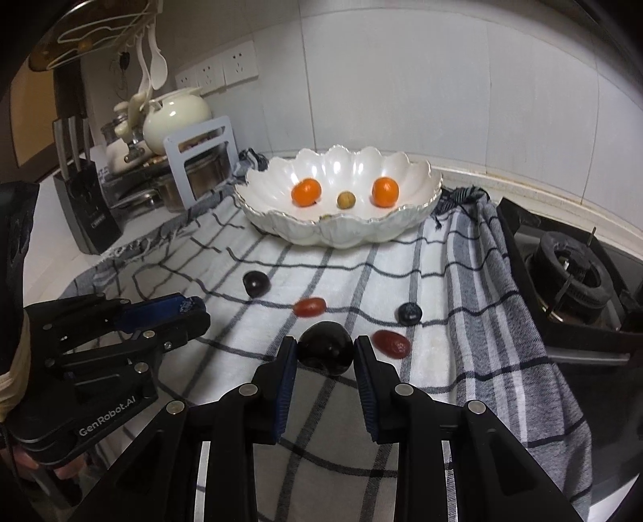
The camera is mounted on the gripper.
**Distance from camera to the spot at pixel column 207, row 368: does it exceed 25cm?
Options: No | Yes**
No

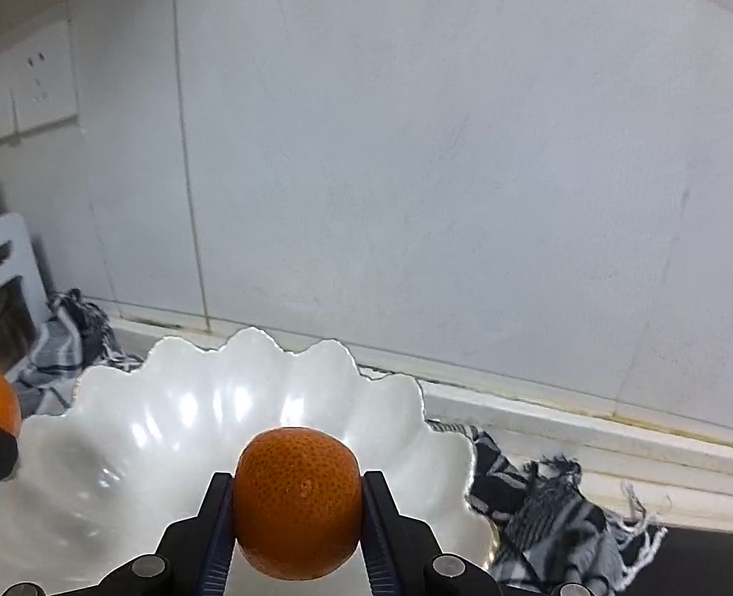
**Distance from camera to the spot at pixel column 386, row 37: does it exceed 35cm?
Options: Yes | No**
No

